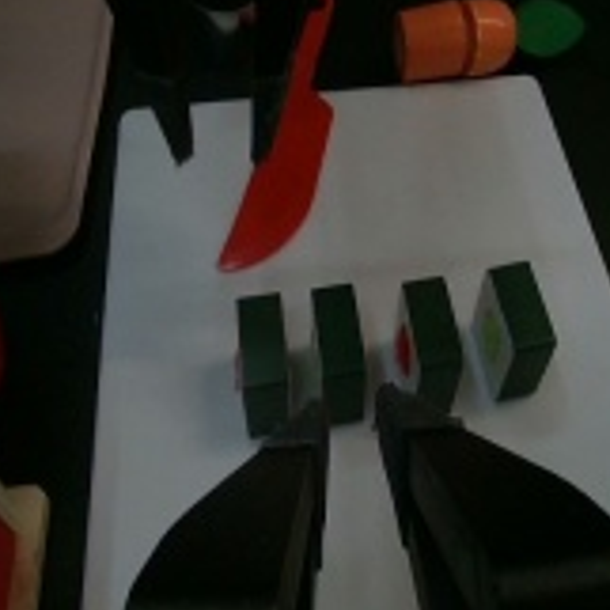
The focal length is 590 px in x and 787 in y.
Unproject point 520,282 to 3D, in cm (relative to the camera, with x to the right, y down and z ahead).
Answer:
(9.4, -0.7, 25.0)

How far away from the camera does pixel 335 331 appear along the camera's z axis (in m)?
0.245

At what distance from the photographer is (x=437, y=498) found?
3.67 inches

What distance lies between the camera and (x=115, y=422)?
26.9cm

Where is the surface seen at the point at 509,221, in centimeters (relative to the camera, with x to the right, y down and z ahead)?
(11.2, -3.4, 31.3)

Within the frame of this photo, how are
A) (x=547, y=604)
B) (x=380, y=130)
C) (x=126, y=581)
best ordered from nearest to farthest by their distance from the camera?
1. (x=547, y=604)
2. (x=126, y=581)
3. (x=380, y=130)

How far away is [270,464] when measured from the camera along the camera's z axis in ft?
0.343

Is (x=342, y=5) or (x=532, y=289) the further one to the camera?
(x=342, y=5)

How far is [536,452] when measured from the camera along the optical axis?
0.256m

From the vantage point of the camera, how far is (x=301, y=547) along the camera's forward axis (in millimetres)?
90

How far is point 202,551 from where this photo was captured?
0.080 meters

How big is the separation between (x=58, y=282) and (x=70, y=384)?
0.156ft

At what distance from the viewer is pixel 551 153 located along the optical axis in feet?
1.098

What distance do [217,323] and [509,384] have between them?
0.140 m

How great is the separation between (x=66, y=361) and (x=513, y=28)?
29.1 cm

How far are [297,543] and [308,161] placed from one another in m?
0.262

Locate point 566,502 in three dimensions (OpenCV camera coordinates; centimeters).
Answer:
(3.8, 2.1, 8.2)

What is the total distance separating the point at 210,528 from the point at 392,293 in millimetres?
219

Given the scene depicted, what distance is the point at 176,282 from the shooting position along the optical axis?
0.302 meters

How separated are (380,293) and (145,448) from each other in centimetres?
12.5

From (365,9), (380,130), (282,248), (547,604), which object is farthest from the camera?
(365,9)

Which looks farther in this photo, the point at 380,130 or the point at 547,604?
the point at 380,130

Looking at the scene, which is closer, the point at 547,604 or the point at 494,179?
the point at 547,604
